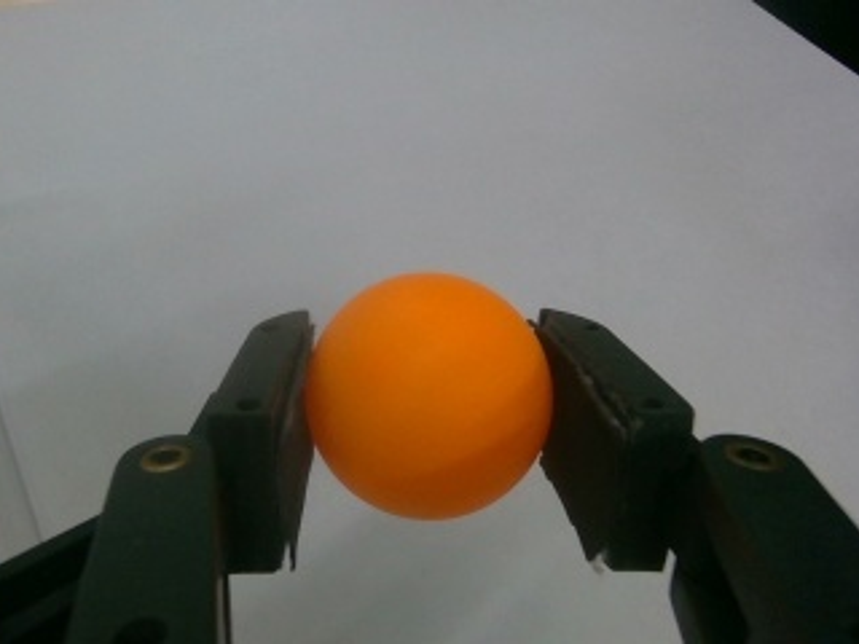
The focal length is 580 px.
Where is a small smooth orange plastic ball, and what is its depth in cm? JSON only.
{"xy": [428, 387], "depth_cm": 7.8}
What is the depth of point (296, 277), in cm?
22.3
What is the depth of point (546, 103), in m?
0.324
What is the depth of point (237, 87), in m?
0.274
